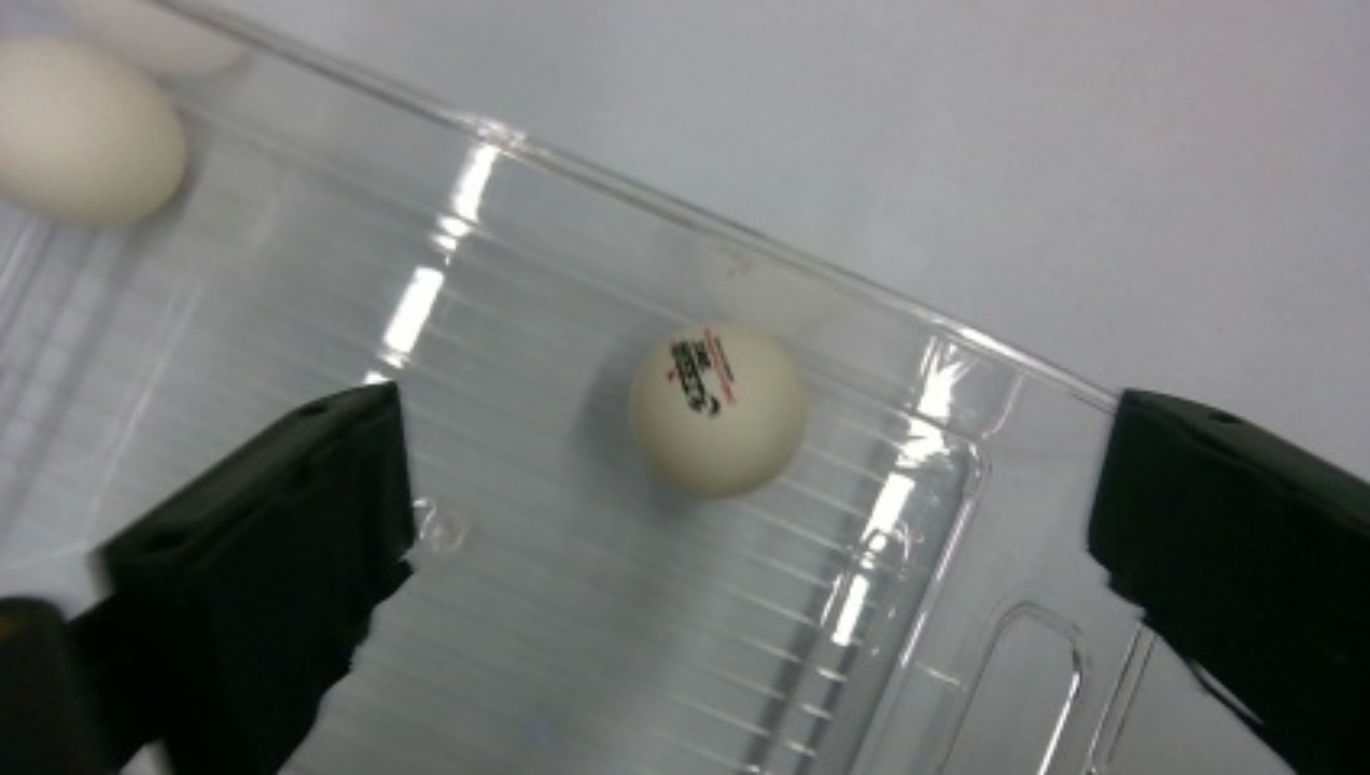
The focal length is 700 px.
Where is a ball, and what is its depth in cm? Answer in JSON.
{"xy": [92, 137], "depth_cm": 14.8}
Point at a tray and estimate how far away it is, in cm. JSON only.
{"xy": [857, 621], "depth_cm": 18.5}
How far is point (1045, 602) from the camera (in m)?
0.188
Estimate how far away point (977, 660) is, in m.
0.187
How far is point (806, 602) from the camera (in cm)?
18.4
